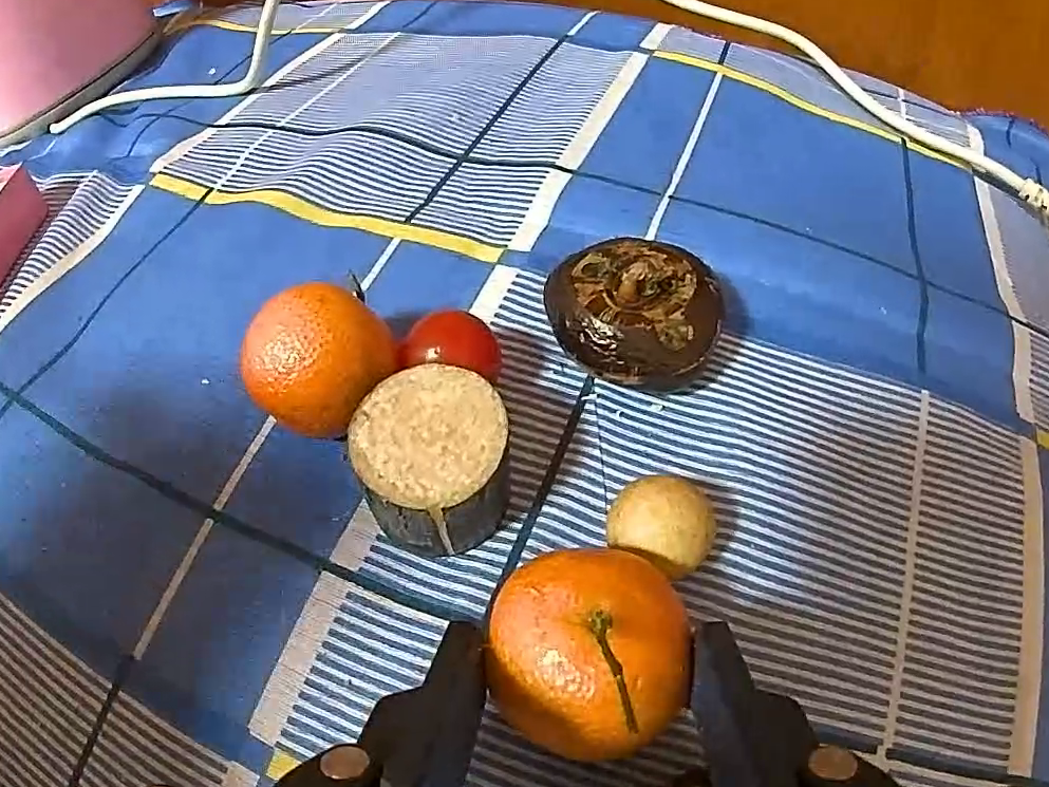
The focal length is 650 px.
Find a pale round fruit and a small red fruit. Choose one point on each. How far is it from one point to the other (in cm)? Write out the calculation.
Pale round fruit: at (661, 524), depth ≈ 13.3 cm
Small red fruit: at (453, 344), depth ≈ 14.9 cm
Difference in the image plane ≈ 6.2 cm
Depth difference = 14.9 - 13.3 = 1.6 cm
Total distance = √(difference in the image plane² + depth difference²) = √(6.2² + 1.6²) = 6.4 cm
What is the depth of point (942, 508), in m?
0.16
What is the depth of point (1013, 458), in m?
0.17
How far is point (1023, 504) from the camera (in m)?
0.16
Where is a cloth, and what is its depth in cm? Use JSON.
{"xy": [812, 193], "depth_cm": 22.0}
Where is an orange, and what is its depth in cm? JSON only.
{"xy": [591, 654], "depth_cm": 10.5}
